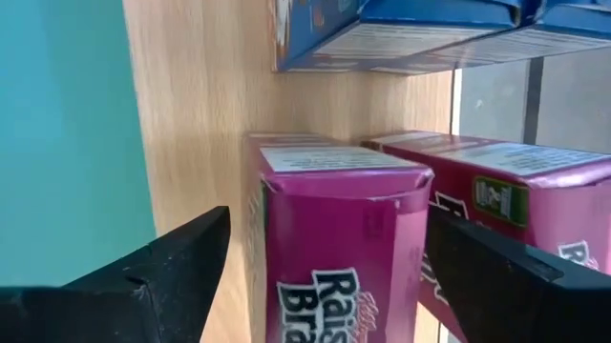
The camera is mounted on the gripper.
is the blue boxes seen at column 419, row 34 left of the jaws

No.

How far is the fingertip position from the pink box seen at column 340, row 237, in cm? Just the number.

3.5

